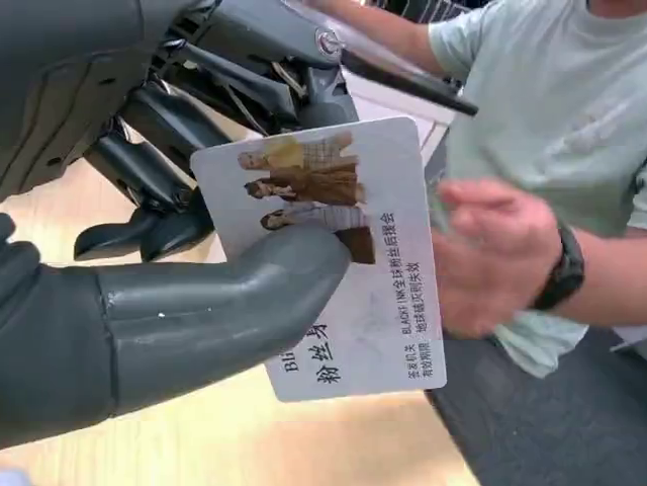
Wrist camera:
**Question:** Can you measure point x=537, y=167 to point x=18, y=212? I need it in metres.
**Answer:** About 0.625m apart.

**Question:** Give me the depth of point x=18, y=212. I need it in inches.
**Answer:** Estimated at 16.8in.

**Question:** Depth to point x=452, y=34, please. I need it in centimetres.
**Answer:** Roughly 75.2cm from the viewpoint.

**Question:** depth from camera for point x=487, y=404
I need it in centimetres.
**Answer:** About 63.0cm.

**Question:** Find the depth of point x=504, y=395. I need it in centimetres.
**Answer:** Approximately 65.1cm.

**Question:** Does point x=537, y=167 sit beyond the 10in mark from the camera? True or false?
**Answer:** true

